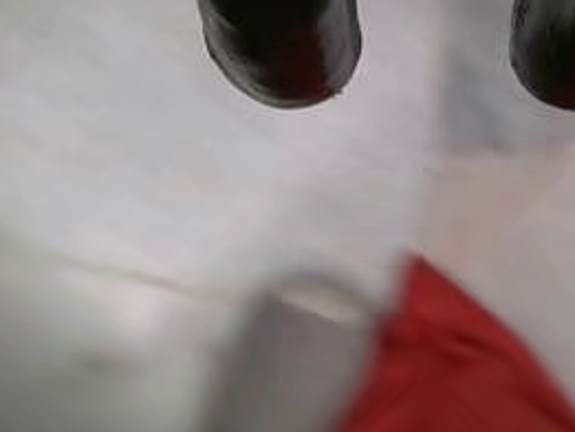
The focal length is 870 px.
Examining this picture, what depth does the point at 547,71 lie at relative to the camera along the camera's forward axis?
88 millimetres

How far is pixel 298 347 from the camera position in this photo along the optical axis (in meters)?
0.561

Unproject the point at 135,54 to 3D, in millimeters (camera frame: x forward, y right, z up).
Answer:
(577, -96, 105)

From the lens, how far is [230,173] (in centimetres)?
59.3

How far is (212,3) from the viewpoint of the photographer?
7.4 cm

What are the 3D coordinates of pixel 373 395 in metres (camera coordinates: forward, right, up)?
(0.543, 0.054, -0.109)

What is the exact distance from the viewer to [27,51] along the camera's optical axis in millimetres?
572

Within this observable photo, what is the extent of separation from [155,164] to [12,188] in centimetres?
8.8

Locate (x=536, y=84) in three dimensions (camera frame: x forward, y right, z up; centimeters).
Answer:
(9.3, 2.7, 1.4)

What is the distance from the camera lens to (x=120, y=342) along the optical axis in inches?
23.92

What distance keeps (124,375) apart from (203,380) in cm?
5.1

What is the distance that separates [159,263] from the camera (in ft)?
1.966

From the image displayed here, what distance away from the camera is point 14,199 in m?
0.586

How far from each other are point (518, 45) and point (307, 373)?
48.3cm

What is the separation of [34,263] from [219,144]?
0.453 feet

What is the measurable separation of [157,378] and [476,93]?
0.289m

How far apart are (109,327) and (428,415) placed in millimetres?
220

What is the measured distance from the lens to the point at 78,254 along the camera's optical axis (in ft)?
1.952
